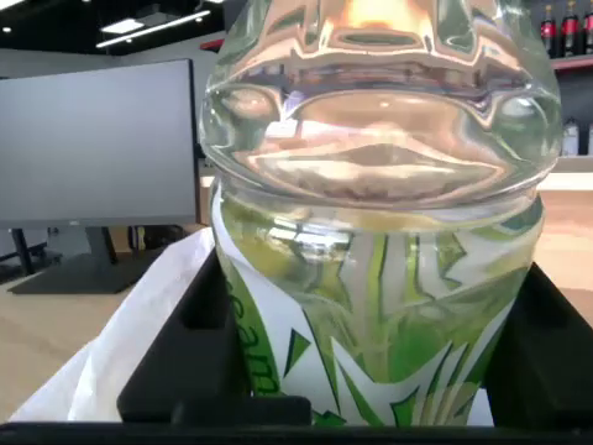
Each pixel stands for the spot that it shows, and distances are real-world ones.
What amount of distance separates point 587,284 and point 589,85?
159.2 cm

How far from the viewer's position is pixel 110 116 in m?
0.749

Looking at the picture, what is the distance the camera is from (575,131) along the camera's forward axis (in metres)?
1.630

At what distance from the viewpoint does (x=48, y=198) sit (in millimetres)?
794

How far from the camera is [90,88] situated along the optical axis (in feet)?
2.460

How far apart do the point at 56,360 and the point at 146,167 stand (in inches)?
13.25

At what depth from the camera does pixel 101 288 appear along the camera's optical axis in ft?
2.358

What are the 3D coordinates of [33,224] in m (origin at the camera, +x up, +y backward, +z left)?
(-0.004, -0.807, 0.491)

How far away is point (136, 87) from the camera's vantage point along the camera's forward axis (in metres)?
0.726

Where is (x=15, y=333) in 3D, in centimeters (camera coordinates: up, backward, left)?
(-15.5, -60.4, 39.2)

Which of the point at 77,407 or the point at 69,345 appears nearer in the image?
the point at 77,407

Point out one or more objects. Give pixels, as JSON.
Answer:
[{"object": "bottle", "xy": [378, 247]}]

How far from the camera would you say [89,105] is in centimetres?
75.6

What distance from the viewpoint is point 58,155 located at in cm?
78.5

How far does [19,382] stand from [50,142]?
1.539ft

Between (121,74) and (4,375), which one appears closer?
(4,375)

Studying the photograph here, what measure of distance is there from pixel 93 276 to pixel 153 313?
38.8cm

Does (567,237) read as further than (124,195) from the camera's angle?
No
